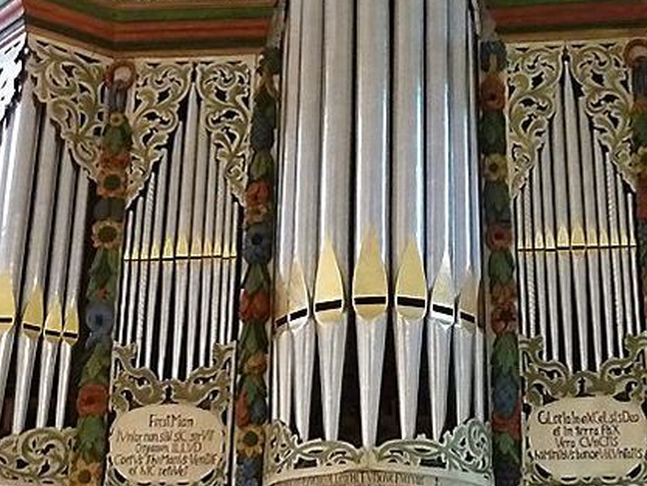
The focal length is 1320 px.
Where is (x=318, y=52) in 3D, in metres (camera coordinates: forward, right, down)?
(6.77, -0.02, -0.96)

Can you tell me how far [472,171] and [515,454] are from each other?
4.65 feet

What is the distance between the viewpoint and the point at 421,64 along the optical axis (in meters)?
6.60

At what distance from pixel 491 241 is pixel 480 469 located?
1227 mm

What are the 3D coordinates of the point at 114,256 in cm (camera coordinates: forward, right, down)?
(668, -104, 7)

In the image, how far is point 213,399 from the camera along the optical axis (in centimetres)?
635

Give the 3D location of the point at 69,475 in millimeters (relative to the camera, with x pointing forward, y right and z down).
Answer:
(6223, -1189, 1091)

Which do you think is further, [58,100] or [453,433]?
[58,100]

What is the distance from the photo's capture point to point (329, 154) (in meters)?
6.38

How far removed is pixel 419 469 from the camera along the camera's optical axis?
221 inches

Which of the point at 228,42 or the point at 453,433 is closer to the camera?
the point at 453,433

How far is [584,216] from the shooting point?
21.3ft

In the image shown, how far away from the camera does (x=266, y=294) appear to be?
6484mm

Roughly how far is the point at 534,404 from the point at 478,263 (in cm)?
73

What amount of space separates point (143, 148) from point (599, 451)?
2813mm

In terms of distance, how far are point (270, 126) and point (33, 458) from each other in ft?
6.80

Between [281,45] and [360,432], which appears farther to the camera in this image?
[281,45]

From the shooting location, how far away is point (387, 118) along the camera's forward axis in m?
6.43

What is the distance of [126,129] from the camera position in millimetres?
7042

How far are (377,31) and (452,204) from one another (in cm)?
99

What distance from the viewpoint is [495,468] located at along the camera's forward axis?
600cm
